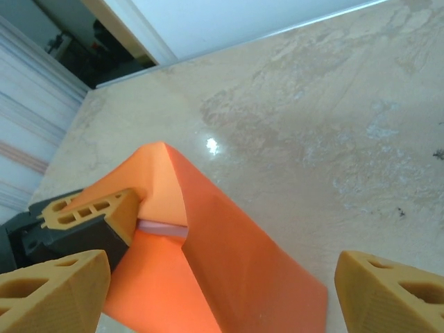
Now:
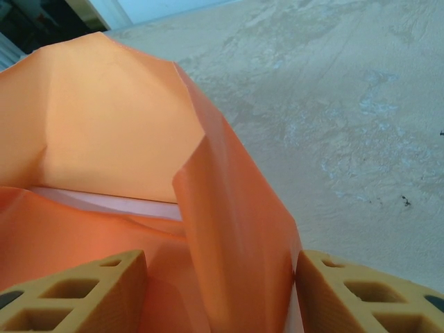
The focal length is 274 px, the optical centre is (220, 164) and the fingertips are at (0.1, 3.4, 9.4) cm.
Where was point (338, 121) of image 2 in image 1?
[348, 144]
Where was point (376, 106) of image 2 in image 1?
[380, 131]
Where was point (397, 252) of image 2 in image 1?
[392, 253]
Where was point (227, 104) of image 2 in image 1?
[256, 131]
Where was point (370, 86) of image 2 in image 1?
[375, 113]
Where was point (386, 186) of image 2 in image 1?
[385, 199]
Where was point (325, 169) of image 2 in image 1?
[335, 186]
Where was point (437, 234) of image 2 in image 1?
[425, 239]
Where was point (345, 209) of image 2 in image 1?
[351, 218]
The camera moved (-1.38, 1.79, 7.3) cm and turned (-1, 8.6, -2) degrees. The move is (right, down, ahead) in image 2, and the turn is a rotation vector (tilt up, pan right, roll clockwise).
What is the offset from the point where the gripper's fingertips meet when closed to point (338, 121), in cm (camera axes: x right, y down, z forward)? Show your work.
Same point in image 1: (348, 144)
Lens distortion: small
Without the rotation = (348, 144) rotated by (1, -8.6, 2) degrees = (302, 144)
Shift in x = 302 - 338 = -36 px
Pixels from centre = 302 - 220 = 82 px
Depth = (focal length * move right - pixels from centre * move ahead) / shift = (274 * (-1.38) - 82 * 7.3) / (-36) = (-378.12 - 598.6) / (-36) = -976.72 / (-36) = 27.1 cm
Right of the camera ≈ 11.8 cm
Down from the camera ≈ -4.4 cm
Offset = (right, down, depth) - fingertips = (11.8, -4.4, 27.1) - (0.1, 3.4, 9.4) = (11.7, -7.8, 17.7) cm
Is that point where the fingertips would close? no
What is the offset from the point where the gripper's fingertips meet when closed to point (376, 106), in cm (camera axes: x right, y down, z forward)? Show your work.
Same point in image 1: (380, 131)
Lens distortion: small
Without the rotation = (380, 131) rotated by (1, -8.6, 2) degrees = (330, 133)
Shift in x = 330 - 376 = -46 px
Pixels from centre = 330 - 220 = 110 px
Depth = (focal length * move right - pixels from centre * move ahead) / shift = (274 * (-1.38) - 110 * 7.3) / (-46) = (-378.12 - 803) / (-46) = -1181.12 / (-46) = 25.7 cm
Right of the camera ≈ 14.8 cm
Down from the camera ≈ -5.5 cm
Offset = (right, down, depth) - fingertips = (14.8, -5.5, 25.7) - (0.1, 3.4, 9.4) = (14.7, -8.9, 16.3) cm
Is that point where the fingertips would close? no
